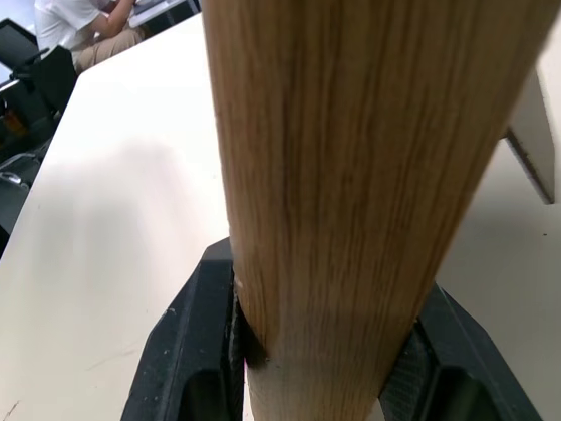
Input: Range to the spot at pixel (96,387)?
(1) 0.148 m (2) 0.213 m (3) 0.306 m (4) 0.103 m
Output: 1
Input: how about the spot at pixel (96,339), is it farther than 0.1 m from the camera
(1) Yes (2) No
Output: 1
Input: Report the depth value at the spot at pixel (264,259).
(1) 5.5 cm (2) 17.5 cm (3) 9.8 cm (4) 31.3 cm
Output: 1
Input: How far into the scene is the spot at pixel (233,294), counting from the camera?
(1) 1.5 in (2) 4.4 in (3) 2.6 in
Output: 3
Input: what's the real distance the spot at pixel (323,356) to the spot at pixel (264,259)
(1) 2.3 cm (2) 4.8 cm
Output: 1
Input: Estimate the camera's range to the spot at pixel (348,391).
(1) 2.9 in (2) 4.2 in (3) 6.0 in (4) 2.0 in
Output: 1
